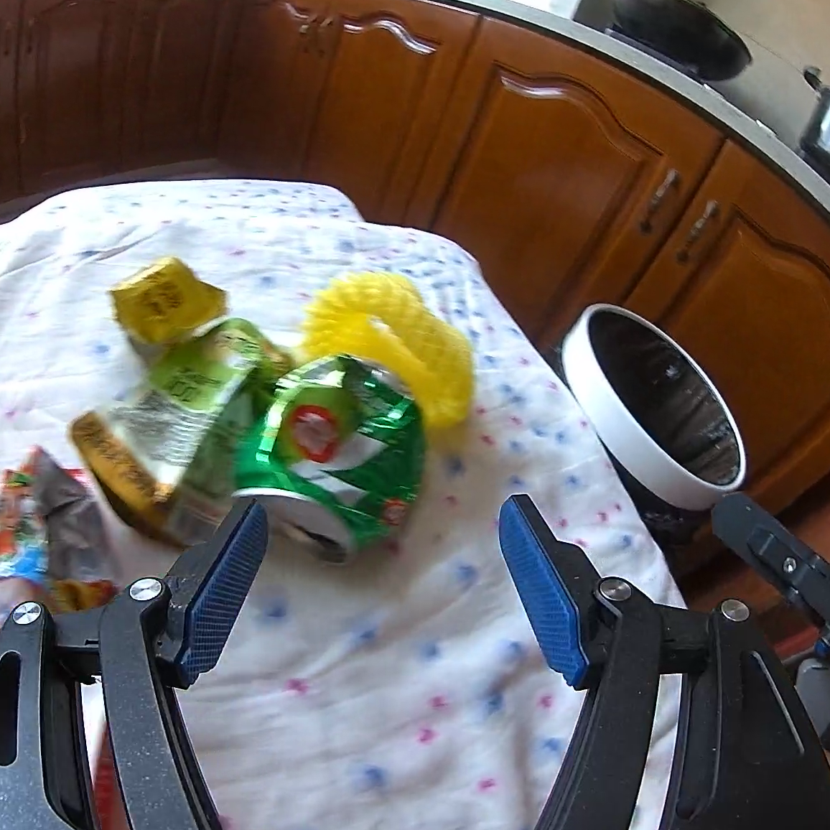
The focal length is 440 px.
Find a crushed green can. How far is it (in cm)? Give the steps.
Location: (334, 460)
Opposite edges: (289, 535), (389, 375)
Apparent span = √((389 − 289)² + (535 − 375)²) = 189 px
Real span ≈ 8.0 cm
Depth = focal length × real span / apparent span = 440 × 8.0 / 189 = 18.6 cm
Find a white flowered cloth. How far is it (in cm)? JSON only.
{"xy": [383, 703], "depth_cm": 13.9}
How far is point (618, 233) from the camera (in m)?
0.56
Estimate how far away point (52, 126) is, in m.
0.84
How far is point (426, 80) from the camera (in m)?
0.68
